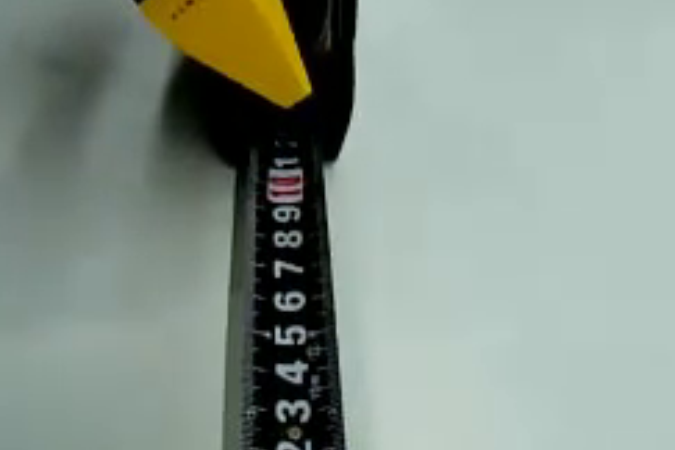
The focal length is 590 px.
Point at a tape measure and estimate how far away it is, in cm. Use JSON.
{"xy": [290, 404], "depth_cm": 12.3}
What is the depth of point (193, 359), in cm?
15.6
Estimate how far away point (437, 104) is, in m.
0.222
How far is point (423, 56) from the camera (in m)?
0.241
